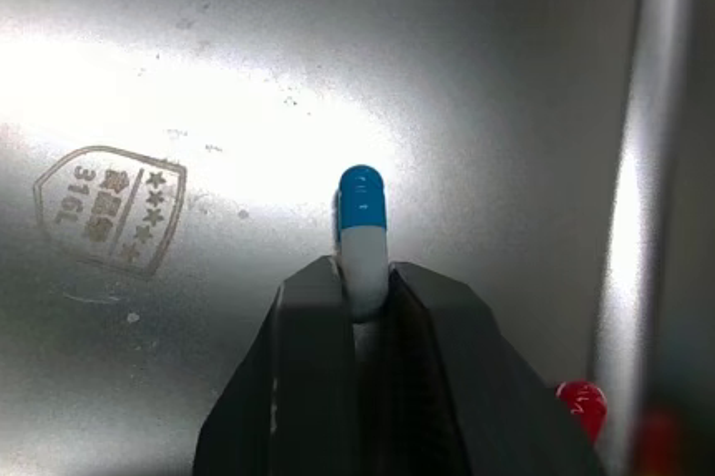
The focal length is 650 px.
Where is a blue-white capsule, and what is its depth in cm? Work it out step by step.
Pixel: (360, 191)
Endpoints: (363, 166), (363, 320)
Size in the image = 320 - 166 = 154 px
Real size ≈ 2.4 cm
Distance = focal length × real size / size in the image = 650 × 2.4 / 154 = 10.1 cm
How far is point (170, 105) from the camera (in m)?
0.11
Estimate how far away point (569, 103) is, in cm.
12.0
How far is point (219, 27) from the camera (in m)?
0.12
